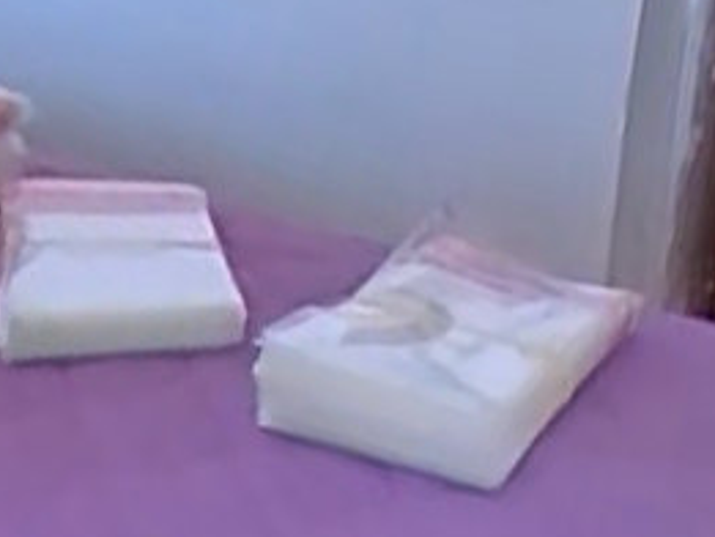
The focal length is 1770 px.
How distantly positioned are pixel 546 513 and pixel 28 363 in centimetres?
14.3

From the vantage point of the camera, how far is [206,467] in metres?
0.425

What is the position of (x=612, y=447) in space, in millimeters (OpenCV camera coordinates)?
(59, 42, 424)

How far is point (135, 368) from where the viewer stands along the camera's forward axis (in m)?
0.450

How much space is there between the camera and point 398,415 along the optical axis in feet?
1.322

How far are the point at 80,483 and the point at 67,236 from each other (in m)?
0.109

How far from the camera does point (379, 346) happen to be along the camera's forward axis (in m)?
0.429

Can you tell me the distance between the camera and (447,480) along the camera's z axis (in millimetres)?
405

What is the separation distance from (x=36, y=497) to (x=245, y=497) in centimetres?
5.0

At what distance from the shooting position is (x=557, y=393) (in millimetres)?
433

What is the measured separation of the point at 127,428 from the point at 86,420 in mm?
11

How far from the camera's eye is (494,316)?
0.459 m

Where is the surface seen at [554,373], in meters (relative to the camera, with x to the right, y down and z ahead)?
(0.047, 0.025, 0.436)

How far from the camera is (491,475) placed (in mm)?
396

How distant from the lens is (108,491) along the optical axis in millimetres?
421

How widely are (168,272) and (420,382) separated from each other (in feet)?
0.355

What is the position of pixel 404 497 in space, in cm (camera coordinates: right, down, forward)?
(1.0, 5.2, 40.6)
